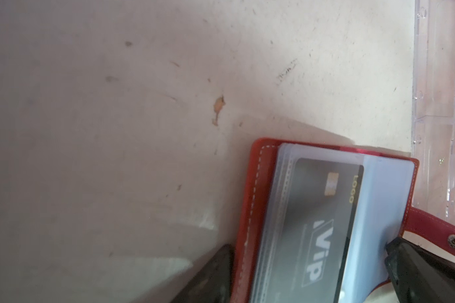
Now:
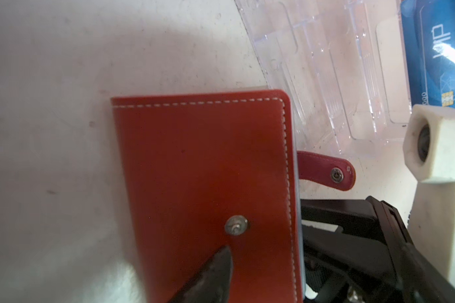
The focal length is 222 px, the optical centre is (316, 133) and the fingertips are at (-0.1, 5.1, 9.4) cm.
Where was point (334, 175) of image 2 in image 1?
[452, 241]
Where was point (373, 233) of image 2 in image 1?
out of view
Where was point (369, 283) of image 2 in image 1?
out of view
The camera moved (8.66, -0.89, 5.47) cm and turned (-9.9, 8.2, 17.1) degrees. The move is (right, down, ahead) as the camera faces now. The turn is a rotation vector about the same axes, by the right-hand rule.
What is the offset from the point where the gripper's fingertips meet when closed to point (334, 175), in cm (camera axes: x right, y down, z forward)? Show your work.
In image 1: (452, 241)
Lens distortion: small
Corrected for the turn = (452, 241) rotated by (9.9, -8.2, -17.1) degrees = (423, 157)
Disparity in x = 423 - 334 = 89 px
Pixels from centre = 423 - 316 = 107 px
Depth = (focal length · move right - pixels from centre · move ahead) / disparity = (222 · 8.66 - 107 · 5.47) / 89 = (1922.52 - 585.29) / 89 = 1337.23 / 89 = 15.0 cm
Right of the camera ≈ 1.2 cm
Down from the camera ≈ 2.7 cm
Offset = (right, down, depth) - fingertips = (1.2, 2.7, 15.0) - (-0.1, 5.1, 9.4) = (1.3, -2.4, 5.6) cm
Would the fingertips close on that exact spot? no
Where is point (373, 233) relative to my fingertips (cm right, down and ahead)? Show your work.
In image 1: out of view, so can't triangulate
Depth by eye ≈ 13.3 cm
Right of the camera ≈ 3.4 cm
Down from the camera ≈ 5.6 cm
Offset = (right, down, depth) - fingertips = (3.4, 5.6, 13.3) - (-0.1, 5.1, 9.4) = (3.5, 0.5, 3.9) cm
Would the fingertips close on that exact spot? no
